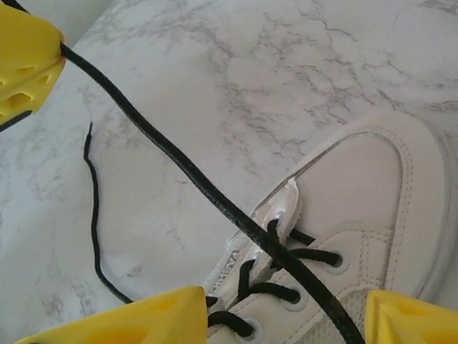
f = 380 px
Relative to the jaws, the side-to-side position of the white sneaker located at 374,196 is 3.4 centimetres to the right.
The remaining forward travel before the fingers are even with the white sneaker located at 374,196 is 5.9 centimetres.
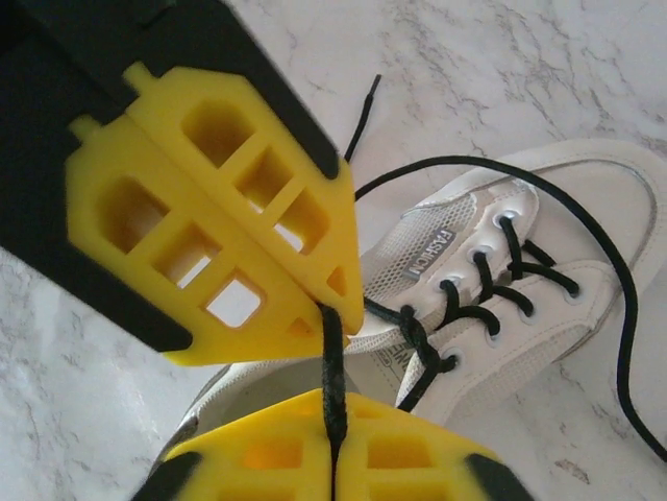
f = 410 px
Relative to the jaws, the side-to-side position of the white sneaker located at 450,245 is 4.3 centimetres to the right.
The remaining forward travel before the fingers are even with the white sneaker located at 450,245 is 7.3 centimetres.
